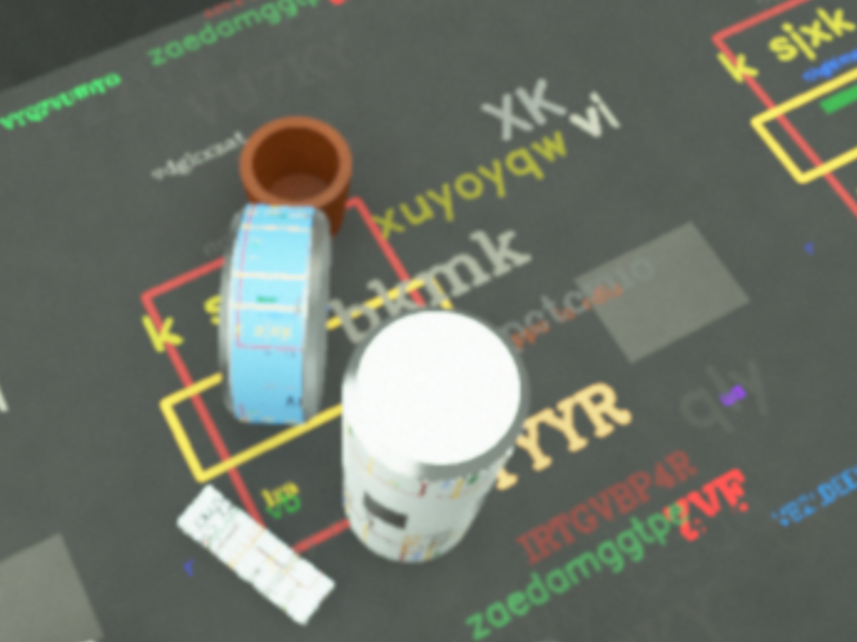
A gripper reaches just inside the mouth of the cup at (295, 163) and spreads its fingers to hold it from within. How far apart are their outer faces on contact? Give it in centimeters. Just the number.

3.8

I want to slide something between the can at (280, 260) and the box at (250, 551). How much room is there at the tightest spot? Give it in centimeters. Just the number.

3.0

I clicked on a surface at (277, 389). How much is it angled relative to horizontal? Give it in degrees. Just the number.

65

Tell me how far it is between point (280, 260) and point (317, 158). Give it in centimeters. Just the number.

10.8

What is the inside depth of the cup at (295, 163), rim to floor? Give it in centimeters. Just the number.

3.3

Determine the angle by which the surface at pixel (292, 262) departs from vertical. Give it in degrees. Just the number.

88

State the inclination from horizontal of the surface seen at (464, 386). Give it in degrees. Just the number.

0

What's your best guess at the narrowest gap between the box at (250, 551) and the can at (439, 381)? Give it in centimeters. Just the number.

2.1

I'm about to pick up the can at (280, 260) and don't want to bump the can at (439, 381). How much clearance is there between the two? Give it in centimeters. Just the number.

1.9

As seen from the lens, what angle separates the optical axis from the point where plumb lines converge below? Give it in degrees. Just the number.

25

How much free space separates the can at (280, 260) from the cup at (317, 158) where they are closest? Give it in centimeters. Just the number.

0.7

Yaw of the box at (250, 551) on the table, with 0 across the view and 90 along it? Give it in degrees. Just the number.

36

